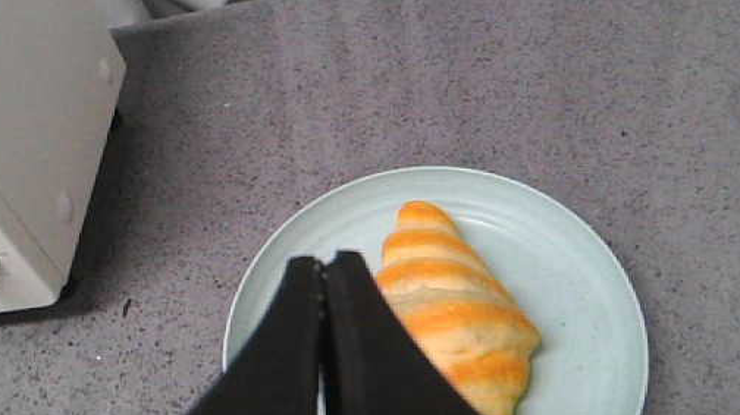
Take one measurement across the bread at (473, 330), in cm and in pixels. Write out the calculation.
Actual size ≈ 10.3 cm
Edges: (394, 231), (524, 395)
Size in the image = √((524 − 394)² + (395 − 231)²) = 209 px
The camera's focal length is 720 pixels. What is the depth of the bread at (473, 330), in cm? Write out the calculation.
Distance = focal length × actual size / size in the image = 720 × 10.3 / 209 = 35.5 cm
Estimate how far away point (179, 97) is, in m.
0.557
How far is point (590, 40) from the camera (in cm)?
51.4
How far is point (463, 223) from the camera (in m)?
0.412
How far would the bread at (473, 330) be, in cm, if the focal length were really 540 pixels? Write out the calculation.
Distance = focal length × actual size / size in the image = 540 × 10.3 / 209 = 26.6 cm
